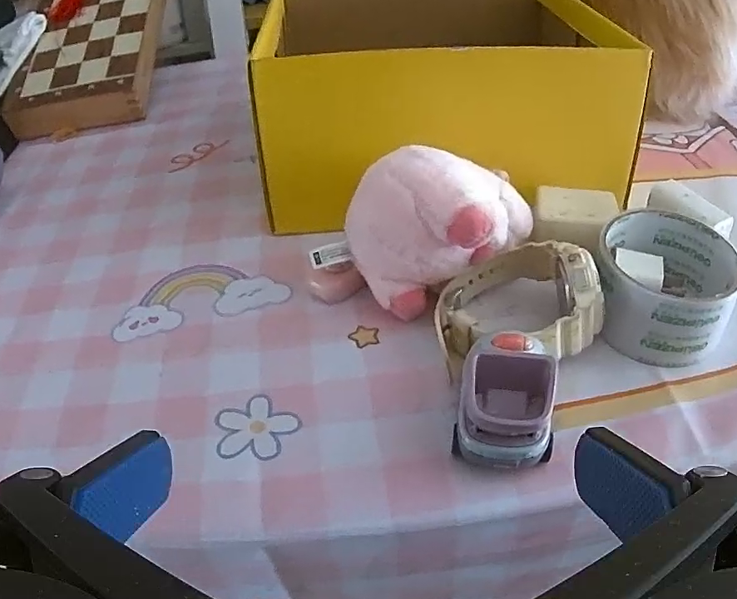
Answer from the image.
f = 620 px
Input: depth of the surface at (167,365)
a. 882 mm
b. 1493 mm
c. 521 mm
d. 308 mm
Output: d.
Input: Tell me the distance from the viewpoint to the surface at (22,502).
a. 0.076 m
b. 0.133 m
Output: a.
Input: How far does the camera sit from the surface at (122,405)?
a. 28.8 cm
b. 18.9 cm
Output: a.
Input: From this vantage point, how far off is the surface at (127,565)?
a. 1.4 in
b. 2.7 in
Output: b.
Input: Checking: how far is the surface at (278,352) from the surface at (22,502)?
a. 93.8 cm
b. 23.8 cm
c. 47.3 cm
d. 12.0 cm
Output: b.
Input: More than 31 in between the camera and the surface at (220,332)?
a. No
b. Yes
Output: a.
